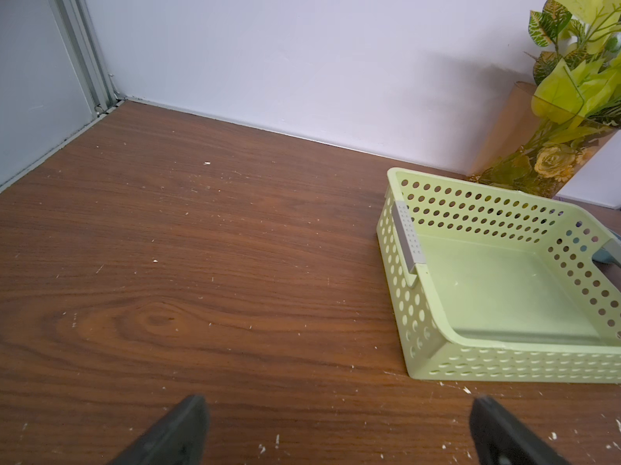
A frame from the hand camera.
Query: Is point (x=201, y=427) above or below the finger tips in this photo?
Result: below
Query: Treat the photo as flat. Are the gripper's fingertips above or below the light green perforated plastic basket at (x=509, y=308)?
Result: below
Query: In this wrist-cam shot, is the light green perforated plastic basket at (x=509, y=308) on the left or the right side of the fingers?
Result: right
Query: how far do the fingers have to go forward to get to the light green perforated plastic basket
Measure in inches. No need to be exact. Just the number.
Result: 8
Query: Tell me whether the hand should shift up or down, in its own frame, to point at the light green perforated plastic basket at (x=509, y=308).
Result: down
